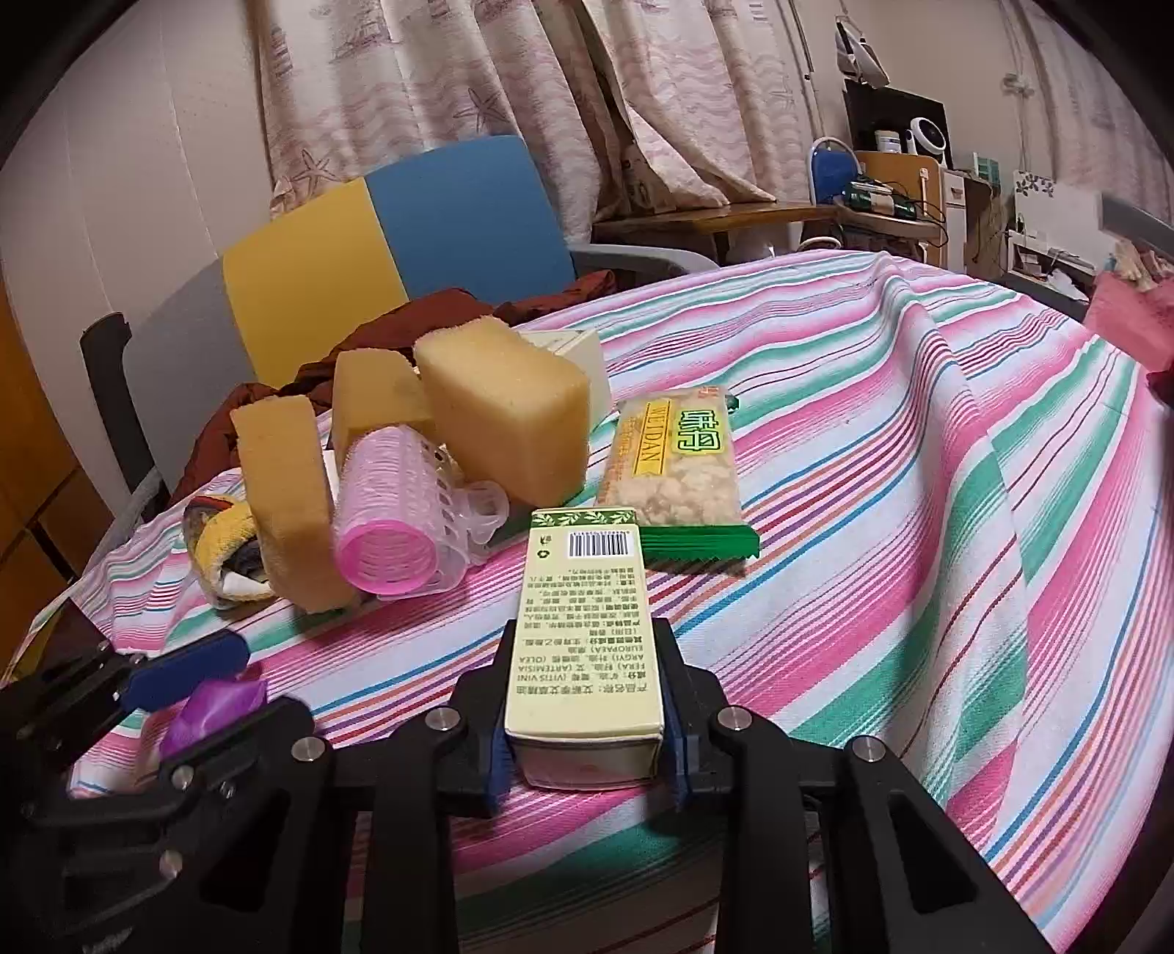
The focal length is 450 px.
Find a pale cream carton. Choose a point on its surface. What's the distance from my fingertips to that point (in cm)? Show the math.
Where the fingertips would meet: pixel (587, 638), depth ≈ 12.9 cm
Pale cream carton: pixel (584, 646), depth ≈ 9.1 cm
Ahead = object depth - fingertip depth = 9.1 - 12.9 = -3.8 cm
Right of the fingertips ≈ -0.1 cm
Down from the fingertips ≈ -0.9 cm
Distance = sqrt(ahead^2 + right^2 + down^2) = sqrt((-3.8)^2 + (-0.1)^2 + (-0.9)^2) = 3.9 cm
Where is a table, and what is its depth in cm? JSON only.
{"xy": [918, 454], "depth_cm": 14.9}
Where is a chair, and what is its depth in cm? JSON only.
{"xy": [381, 219], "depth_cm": 73.9}
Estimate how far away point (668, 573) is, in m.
0.144
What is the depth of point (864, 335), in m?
0.256
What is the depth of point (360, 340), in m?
0.512
